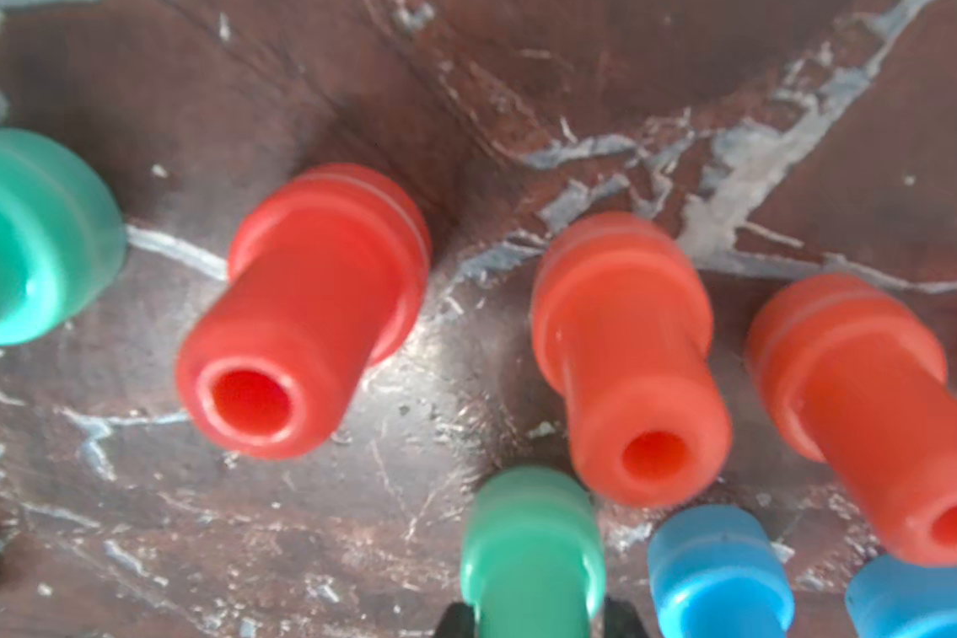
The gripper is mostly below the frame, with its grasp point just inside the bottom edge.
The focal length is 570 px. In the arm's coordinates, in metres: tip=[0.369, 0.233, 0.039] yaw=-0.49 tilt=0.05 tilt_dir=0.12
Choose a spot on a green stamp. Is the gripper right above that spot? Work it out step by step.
Green stamp: pixel (534, 624)
Going straight down, the gripper lands at: (540, 630)
Error right in the picture ≈ 0.000 m
Error up in the picture ≈ 0.009 m
Picture right, in the arm's axes = (cos(yaw), sin(yaw)) = (cos(-0.49), sin(-0.49)) = (0.882, -0.471)
Picture up, in the arm's axes = (-sin(yaw), cos(yaw)) = (0.471, 0.882)
Move = error right * picture right + error up * picture up = 0.000 * (0.882, -0.471) + 0.009 * (0.471, 0.882) = (0.004, 0.008) m
New position = tip + move = (0.369, 0.233) + (0.004, 0.008) = (0.373, 0.241) m
Distance to move = sqrt(0.004^2 + 0.008^2) = 0.009 m
Lined up (within 0.02 m)? 0.009 < 0.02, so yes
